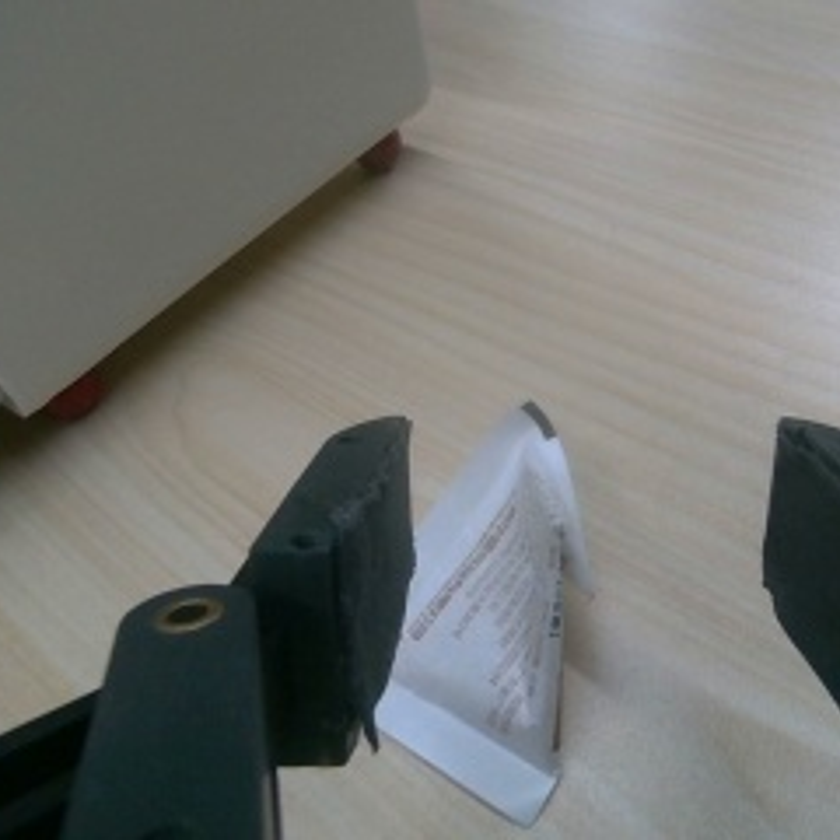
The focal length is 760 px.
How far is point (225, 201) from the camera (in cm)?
19.3
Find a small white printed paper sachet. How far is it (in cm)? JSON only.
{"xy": [488, 610], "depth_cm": 14.0}
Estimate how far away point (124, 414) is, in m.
0.193
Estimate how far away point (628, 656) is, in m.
0.144
